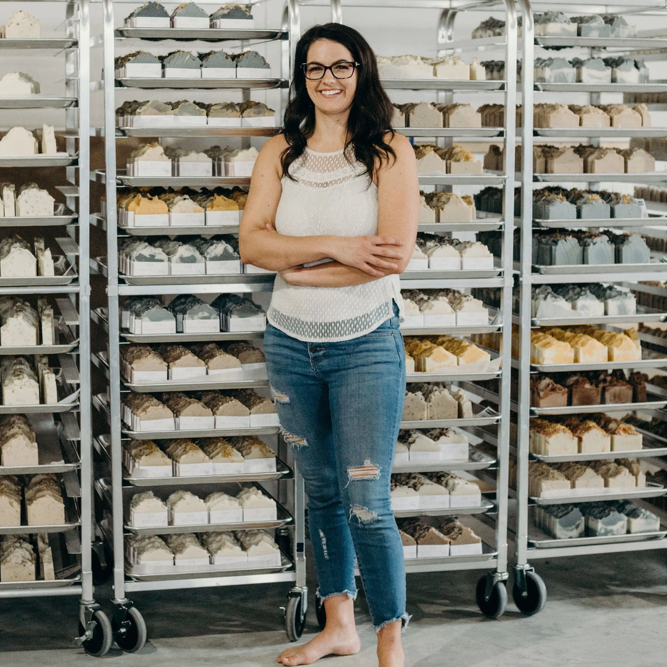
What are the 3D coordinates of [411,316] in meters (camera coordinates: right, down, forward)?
(0.31, -0.07, 4.11)

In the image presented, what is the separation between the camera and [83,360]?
387 centimetres

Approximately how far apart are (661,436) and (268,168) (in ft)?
7.70

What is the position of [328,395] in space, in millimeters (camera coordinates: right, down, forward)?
(-15, 206, 3455)

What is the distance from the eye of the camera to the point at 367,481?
11.1 feet

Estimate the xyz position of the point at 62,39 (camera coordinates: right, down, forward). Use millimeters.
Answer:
(-961, -1040, 3695)

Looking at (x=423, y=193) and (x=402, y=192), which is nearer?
(x=402, y=192)

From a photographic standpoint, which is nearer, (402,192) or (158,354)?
(402,192)

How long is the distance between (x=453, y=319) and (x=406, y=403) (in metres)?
0.39

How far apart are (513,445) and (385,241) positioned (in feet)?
5.91

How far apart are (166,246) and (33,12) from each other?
1.55m

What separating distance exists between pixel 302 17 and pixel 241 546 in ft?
8.48

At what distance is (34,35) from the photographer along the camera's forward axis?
381 centimetres

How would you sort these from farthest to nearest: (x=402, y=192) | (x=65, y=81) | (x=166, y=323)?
(x=65, y=81) > (x=166, y=323) > (x=402, y=192)

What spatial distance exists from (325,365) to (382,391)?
0.21m

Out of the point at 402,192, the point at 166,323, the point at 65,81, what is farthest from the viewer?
the point at 65,81

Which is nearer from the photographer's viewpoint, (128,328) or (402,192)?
(402,192)

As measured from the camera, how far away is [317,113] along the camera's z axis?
3471 millimetres

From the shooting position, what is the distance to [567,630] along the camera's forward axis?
13.5 feet

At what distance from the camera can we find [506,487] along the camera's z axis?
4.29 metres

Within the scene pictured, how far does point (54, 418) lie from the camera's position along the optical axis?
4871mm

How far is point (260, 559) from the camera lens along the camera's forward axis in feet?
13.4

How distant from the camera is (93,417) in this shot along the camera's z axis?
509 cm
